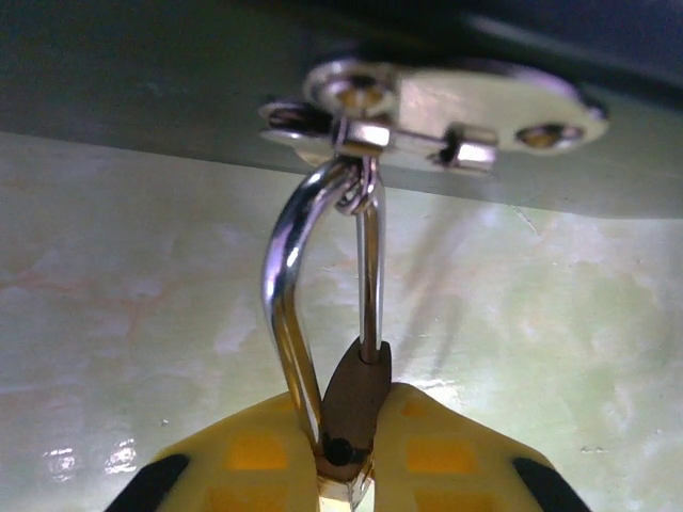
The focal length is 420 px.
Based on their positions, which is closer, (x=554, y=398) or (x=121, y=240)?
(x=121, y=240)

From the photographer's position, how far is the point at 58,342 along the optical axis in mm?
97

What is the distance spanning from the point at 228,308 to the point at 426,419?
5.6cm

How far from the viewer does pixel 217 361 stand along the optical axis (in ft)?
0.35

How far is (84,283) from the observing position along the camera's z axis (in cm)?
9.7

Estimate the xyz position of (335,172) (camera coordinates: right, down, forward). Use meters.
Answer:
(-0.001, -0.011, 0.058)

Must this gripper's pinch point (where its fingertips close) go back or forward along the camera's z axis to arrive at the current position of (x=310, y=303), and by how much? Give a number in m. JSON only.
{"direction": "forward", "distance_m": 0.017}

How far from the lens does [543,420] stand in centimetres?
13.9

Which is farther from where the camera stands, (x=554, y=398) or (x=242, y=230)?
(x=554, y=398)

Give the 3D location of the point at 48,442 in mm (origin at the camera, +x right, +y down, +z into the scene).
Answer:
(-69, 44, 98)

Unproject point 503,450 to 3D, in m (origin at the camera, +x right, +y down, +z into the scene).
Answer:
(0.025, 0.031, 0.065)

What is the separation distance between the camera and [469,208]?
123 millimetres

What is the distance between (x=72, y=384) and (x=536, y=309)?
0.432 ft

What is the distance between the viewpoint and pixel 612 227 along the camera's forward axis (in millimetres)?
139

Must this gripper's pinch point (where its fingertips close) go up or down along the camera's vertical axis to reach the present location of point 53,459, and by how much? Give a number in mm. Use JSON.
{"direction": "down", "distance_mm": 19}

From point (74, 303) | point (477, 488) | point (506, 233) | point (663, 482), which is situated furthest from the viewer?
point (663, 482)

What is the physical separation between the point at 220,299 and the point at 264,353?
0.02 m

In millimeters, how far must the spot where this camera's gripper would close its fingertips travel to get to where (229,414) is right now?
35

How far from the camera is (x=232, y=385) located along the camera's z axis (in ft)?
0.36

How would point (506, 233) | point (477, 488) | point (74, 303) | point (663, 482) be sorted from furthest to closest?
1. point (663, 482)
2. point (506, 233)
3. point (74, 303)
4. point (477, 488)

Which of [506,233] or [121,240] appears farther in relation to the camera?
[506,233]

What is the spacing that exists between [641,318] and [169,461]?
0.16 meters

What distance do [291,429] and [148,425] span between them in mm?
52

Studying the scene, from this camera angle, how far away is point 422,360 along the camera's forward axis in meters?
0.12

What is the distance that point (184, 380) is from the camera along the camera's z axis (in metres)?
0.10

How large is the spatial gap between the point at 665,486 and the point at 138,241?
20.2cm

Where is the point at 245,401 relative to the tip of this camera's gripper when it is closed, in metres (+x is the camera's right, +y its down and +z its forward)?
(-0.026, 0.009, 0.015)
